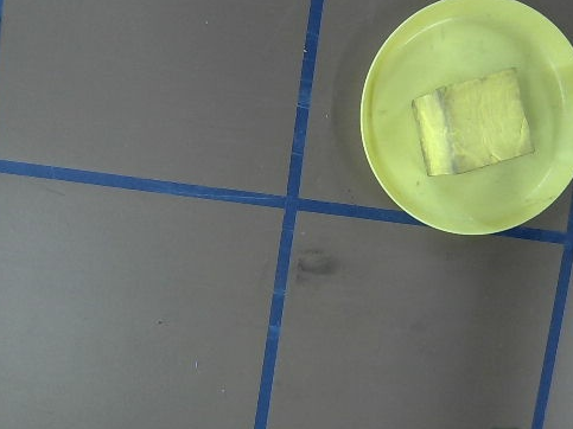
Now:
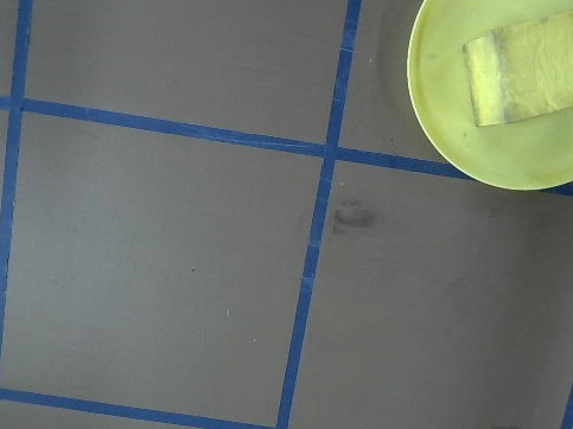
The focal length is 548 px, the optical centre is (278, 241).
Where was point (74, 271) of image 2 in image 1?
[39, 329]
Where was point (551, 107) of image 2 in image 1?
[494, 158]
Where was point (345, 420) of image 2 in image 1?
out of view
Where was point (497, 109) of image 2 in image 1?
[446, 161]
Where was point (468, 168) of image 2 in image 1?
[421, 216]
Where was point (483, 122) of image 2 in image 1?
[434, 172]
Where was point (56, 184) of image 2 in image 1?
[20, 242]
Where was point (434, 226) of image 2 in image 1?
[394, 271]
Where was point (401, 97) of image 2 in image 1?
[356, 150]
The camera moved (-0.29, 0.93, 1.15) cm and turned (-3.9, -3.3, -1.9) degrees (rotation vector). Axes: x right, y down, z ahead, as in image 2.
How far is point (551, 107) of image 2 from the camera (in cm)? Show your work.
Match in image 1: (494, 158)
Lens distortion: small
Without the rotation = (494, 158) rotated by (3.9, 3.3, 1.9) degrees = (538, 125)
Shift in y = 125 - 107 = 18 px
Pixels from centre = 125 - 241 = -116 px
Depth = (focal length · move down - pixels from centre · move ahead) / shift = (548 · 0.93 - (-116) · 1.15) / 18 = (509.64 - (-133.4)) / 18 = 643.04 / 18 = 35.7 cm
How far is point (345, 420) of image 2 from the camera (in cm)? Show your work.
Match in image 1: out of view, so can't triangulate
Depth ≈ 46.1 cm
